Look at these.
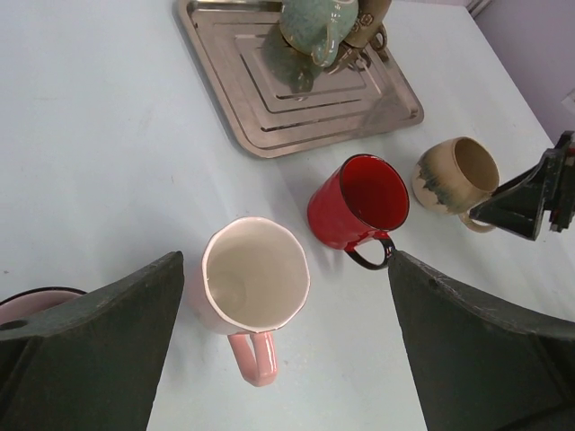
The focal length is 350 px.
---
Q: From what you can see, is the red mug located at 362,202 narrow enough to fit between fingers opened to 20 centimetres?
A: yes
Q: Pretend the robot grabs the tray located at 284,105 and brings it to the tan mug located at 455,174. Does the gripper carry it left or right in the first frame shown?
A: right
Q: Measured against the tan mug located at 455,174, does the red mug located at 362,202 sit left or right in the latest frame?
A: left
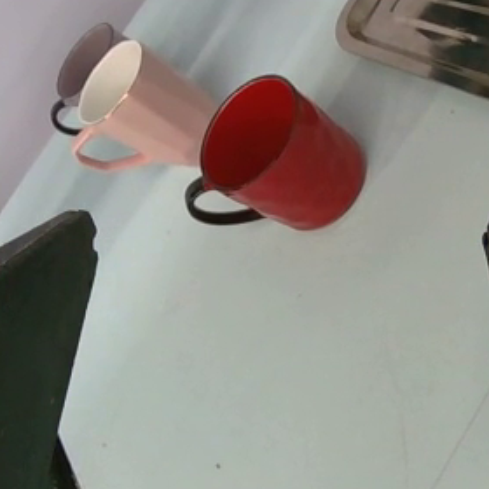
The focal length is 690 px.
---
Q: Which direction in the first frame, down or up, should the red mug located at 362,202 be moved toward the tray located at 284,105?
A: up
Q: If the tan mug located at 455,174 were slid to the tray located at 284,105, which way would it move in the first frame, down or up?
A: up
